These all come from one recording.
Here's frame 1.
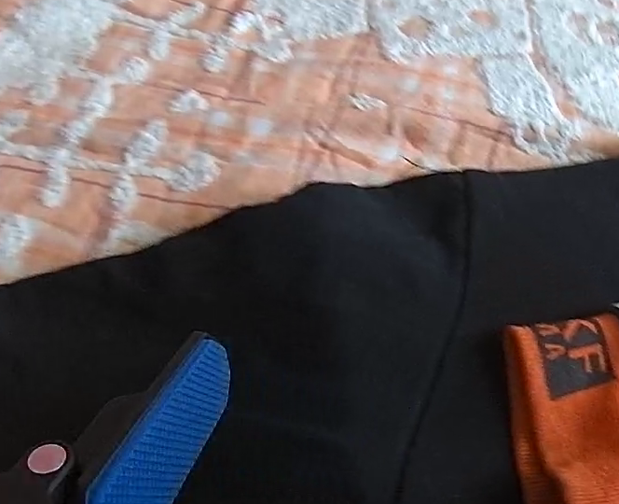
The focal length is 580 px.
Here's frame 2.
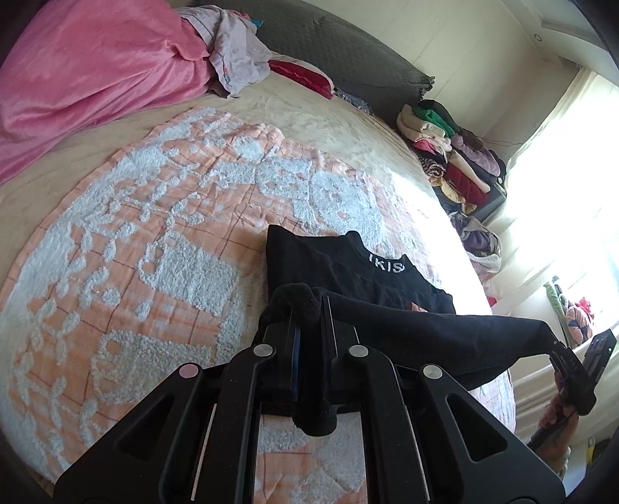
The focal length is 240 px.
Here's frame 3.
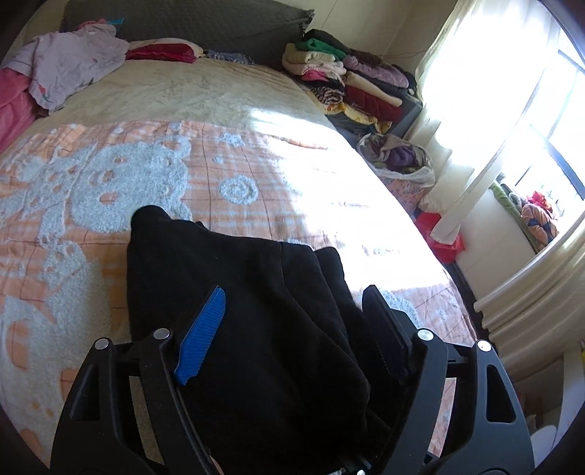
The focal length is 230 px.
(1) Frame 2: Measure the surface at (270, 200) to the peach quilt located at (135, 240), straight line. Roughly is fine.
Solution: The vector from the surface at (270, 200) to the peach quilt located at (135, 240) has a length of 8 in.
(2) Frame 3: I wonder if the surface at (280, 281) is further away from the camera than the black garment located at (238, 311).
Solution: Yes
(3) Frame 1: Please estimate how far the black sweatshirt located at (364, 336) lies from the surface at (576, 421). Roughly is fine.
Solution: The distance from the black sweatshirt located at (364, 336) to the surface at (576, 421) is 3 in.
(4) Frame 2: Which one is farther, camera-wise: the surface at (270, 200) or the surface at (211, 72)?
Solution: When the surface at (270, 200) and the surface at (211, 72) are compared by camera distance, the farther is the surface at (211, 72).
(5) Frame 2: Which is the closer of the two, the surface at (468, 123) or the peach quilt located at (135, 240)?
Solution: Of the surface at (468, 123) and the peach quilt located at (135, 240), the lower depth value goes to the peach quilt located at (135, 240).
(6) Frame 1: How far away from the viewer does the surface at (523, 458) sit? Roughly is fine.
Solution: Measured from the camera, the surface at (523, 458) is 7 in away.
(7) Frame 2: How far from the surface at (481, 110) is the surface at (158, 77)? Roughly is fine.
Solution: From the surface at (158, 77) to the surface at (481, 110) it is 110 in.
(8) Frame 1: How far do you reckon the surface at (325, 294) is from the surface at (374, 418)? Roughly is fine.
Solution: The surface at (325, 294) and the surface at (374, 418) are 2 in apart.
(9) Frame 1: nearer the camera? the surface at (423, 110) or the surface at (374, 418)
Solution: Between the surface at (423, 110) and the surface at (374, 418), the one that comes first in depth is the surface at (374, 418).
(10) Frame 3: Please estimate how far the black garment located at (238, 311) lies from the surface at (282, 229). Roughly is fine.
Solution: The segment joining the black garment located at (238, 311) and the surface at (282, 229) has a length of 6 in.
